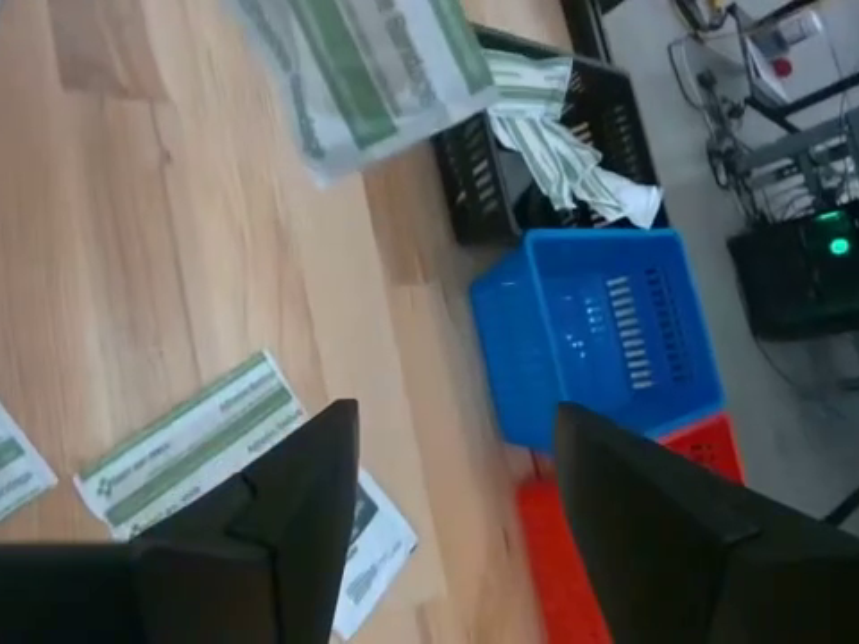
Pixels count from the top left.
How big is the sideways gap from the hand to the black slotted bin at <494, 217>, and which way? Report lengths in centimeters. 3 centimeters right.
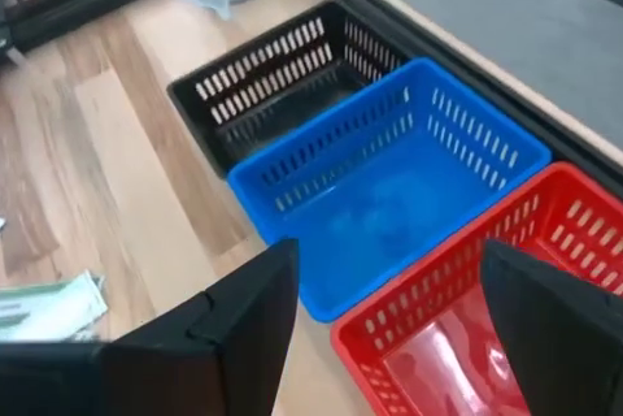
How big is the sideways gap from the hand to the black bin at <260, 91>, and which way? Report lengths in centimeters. 9 centimeters left.
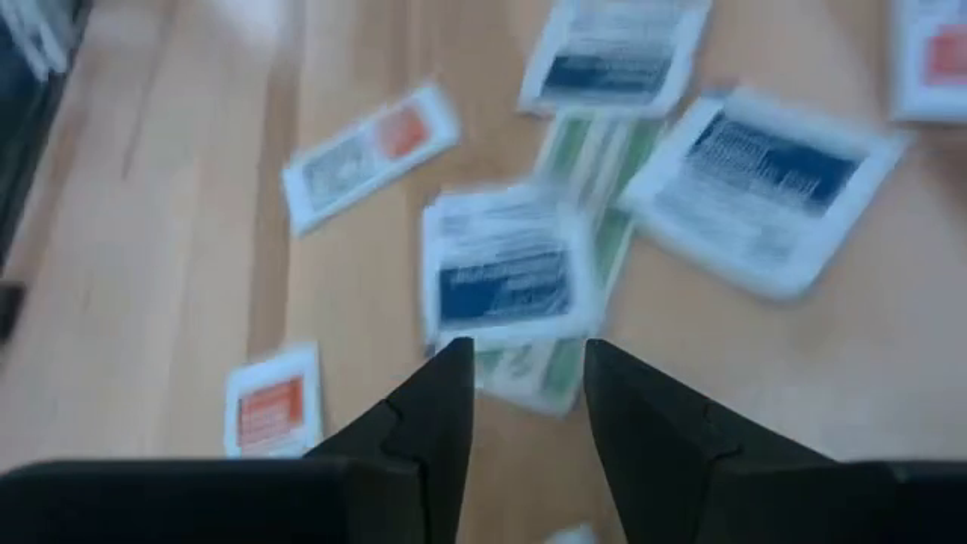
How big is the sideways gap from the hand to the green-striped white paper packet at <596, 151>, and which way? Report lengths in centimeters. 2 centimeters right.
